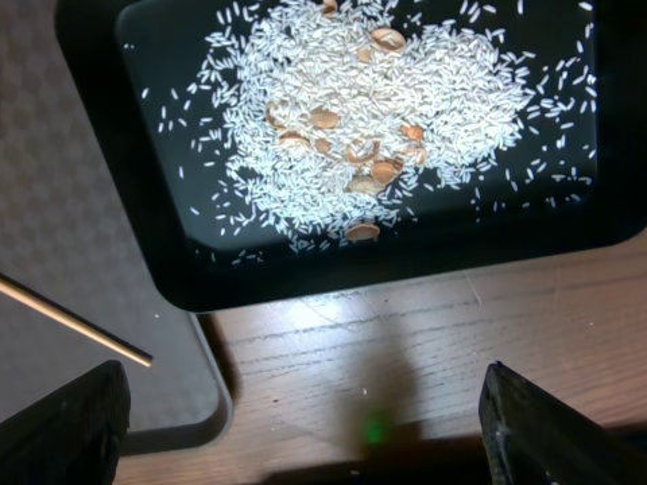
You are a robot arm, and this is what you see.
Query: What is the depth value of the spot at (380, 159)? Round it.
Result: 25 cm.
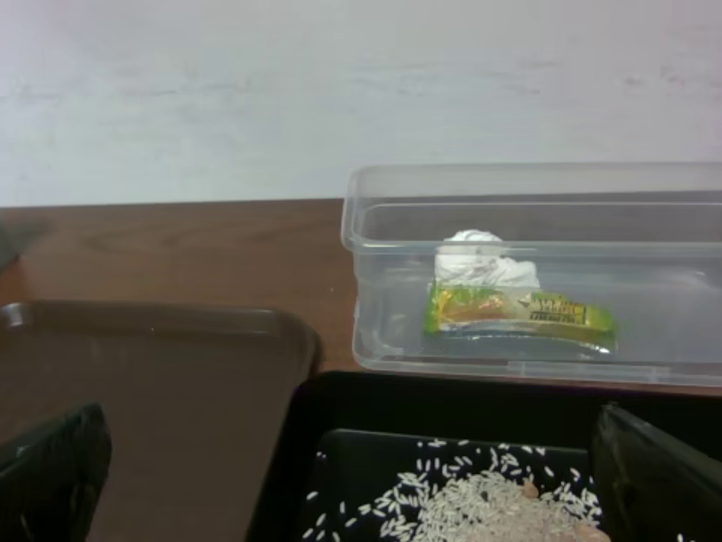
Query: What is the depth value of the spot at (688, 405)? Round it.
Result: 27 cm.
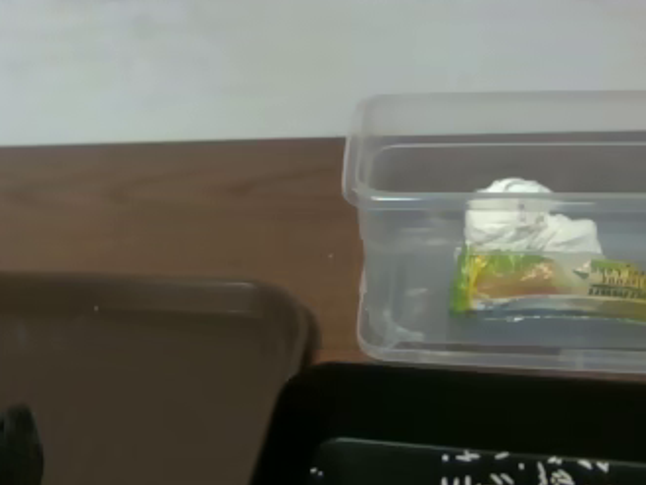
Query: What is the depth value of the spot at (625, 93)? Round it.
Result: 53 cm.
